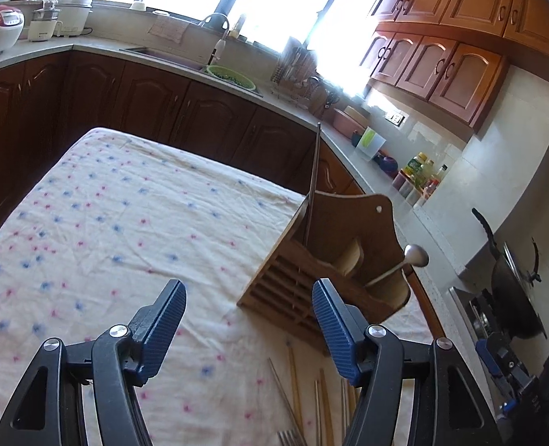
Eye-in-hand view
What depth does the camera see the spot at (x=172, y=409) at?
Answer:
15.6 centimetres from the camera.
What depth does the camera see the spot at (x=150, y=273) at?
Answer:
24.7 centimetres from the camera.
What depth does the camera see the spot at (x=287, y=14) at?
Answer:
135.8 centimetres from the camera.
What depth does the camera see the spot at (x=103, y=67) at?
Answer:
81.7 centimetres from the camera.
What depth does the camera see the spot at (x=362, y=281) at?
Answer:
28.4 centimetres from the camera.
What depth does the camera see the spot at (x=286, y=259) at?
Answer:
23.3 centimetres from the camera.
